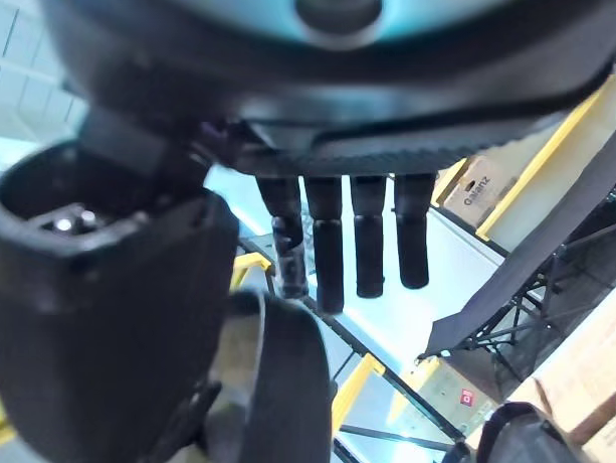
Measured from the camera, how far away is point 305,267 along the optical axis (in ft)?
0.514

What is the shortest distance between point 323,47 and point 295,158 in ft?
0.074

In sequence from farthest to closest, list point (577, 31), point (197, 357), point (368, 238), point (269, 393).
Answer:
point (368, 238) → point (269, 393) → point (197, 357) → point (577, 31)

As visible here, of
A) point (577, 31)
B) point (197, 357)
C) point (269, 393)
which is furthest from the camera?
point (269, 393)

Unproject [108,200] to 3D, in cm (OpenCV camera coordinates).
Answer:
(-3.4, -0.5, 5.3)

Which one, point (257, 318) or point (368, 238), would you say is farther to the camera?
point (368, 238)

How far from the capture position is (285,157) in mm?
64

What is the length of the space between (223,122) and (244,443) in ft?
0.316

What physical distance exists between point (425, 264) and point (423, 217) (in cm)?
2.9

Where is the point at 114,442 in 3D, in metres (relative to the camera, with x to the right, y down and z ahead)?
(-0.034, 0.037, 0.053)

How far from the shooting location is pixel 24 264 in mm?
45

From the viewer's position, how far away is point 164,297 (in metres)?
0.060

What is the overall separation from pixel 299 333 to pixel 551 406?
57.1 cm

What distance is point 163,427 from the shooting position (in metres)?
0.060

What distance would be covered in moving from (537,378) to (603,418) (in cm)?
18.9

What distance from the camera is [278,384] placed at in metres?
0.093

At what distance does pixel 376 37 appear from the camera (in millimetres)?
44

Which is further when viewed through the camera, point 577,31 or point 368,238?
point 368,238

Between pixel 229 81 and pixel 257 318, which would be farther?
pixel 257 318

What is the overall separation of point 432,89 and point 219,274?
0.053 metres

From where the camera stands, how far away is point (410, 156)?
0.063 metres

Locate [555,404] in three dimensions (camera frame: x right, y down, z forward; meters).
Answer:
(0.371, 0.259, 0.438)

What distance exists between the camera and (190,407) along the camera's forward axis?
67 millimetres
